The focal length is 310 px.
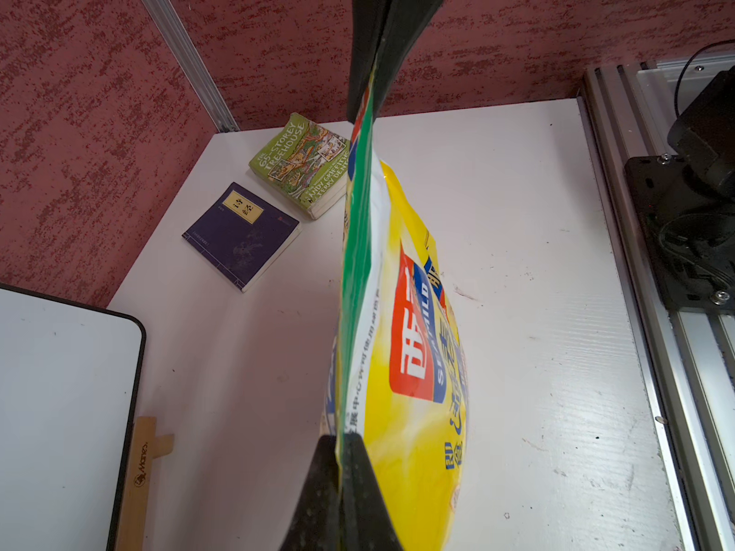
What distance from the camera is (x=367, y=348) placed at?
107 millimetres

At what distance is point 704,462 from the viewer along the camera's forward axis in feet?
0.905

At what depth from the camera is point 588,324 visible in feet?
1.126

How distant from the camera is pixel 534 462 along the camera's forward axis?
0.291 metres

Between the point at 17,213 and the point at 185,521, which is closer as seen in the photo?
the point at 185,521

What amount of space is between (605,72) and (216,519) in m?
0.791

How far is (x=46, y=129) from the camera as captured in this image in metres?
0.394

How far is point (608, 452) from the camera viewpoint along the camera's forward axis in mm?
287

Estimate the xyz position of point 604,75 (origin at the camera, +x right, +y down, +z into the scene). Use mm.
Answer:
(376, -301, 530)

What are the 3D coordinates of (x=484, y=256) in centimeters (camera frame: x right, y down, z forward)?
(14.4, -2.2, 40.3)

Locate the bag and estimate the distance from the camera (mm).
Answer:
(408, 333), 136 mm

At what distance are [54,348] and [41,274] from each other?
195 millimetres

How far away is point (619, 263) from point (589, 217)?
0.063 metres

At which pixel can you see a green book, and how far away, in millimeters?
(302, 162), 519 millimeters

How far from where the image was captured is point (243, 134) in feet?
2.148

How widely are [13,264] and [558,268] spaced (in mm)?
689

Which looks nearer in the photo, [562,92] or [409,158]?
[409,158]

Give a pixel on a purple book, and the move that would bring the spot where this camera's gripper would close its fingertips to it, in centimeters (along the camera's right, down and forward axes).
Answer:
[243,234], offset (-19.4, -11.2, 39.0)

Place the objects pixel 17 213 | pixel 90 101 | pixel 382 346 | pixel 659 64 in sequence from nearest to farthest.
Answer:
pixel 382 346 < pixel 17 213 < pixel 90 101 < pixel 659 64

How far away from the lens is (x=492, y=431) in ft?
1.007
